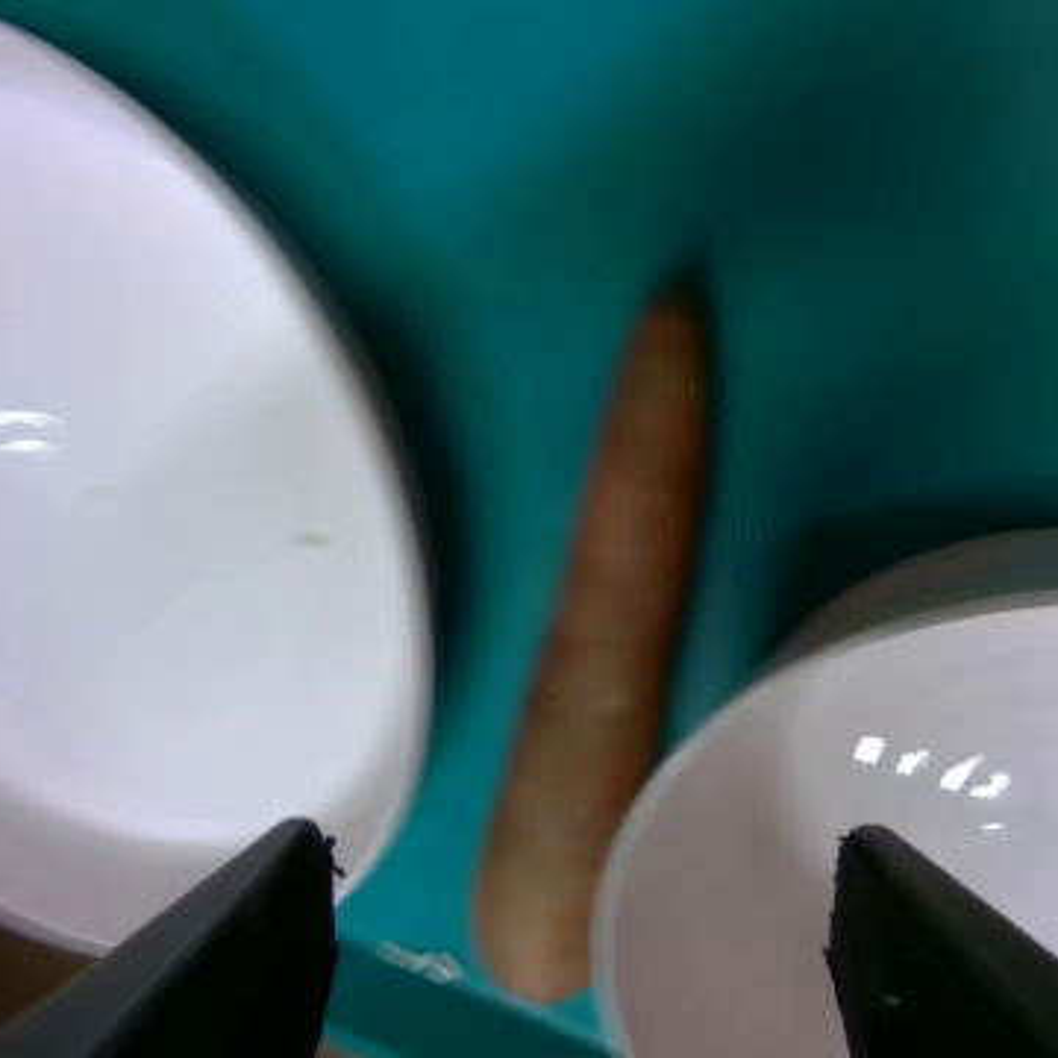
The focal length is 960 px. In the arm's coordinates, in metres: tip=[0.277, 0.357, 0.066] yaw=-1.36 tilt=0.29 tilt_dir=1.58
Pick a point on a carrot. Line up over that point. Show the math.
Carrot: at (598, 692)
Going straight down, the gripper lands at: (681, 631)
Error right in the image ≈ -0.011 m
Error up in the image ≈ -0.009 m
Image right, in the arm's axes = (cos(yaw), sin(yaw)) = (cos(-1.36), sin(-1.36)) = (0.209, -0.978)
Image up, in the arm's axes = (-sin(yaw), cos(yaw)) = (0.978, 0.209)
Move = error right × image right + error up × image up = -0.011 × (0.209, -0.978) + (-0.009) × (0.978, 0.209) = (-0.011, 0.009) m
Target = tip + move = (0.277, 0.357) + (-0.011, 0.009) = (0.266, 0.366) m
Length of the move = √((-0.011)² + 0.009²) = 0.014 m
Lined up already (within 0.02 m)? 0.014 < 0.02, so yes
